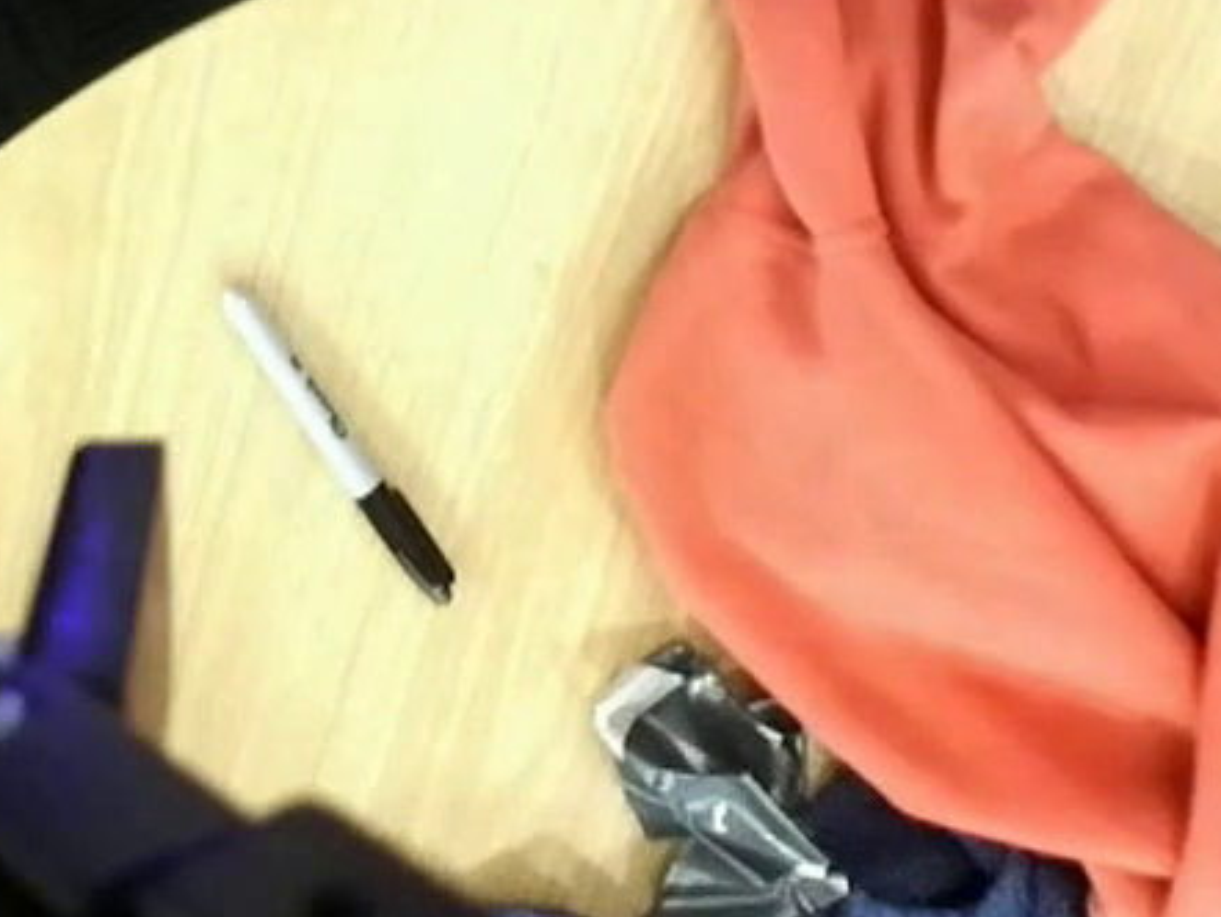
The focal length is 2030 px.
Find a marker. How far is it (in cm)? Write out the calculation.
Pixel: (368, 490)
Edges: (224, 294), (449, 595)
Apparent span = sqrt((449 - 224)^2 + (595 - 294)^2) = 376 px
Real span: about 13.6 cm
Distance = focal length * real span / apparent span = 2030 * 13.6 / 376 = 73.4 cm
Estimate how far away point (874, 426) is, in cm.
67.0
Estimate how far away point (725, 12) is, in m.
0.682
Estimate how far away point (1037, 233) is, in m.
0.675
